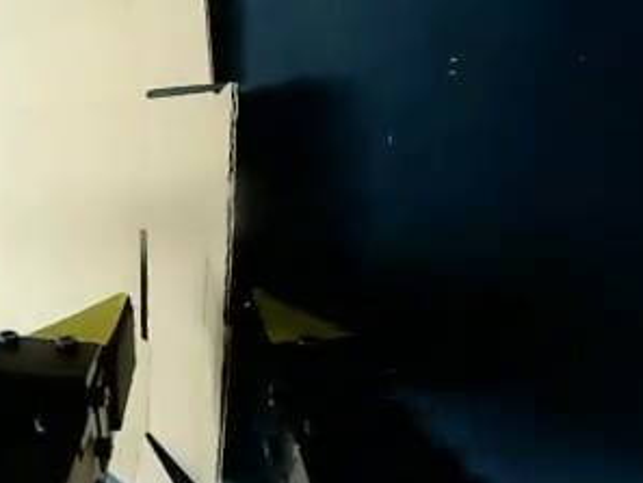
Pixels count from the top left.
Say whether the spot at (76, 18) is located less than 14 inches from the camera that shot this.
Yep
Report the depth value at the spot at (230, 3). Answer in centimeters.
11 centimeters
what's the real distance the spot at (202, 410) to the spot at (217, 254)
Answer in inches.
2 inches
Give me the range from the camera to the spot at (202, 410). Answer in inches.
6 inches
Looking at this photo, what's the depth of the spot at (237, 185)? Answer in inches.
5 inches
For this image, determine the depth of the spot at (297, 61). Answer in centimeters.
11 centimeters
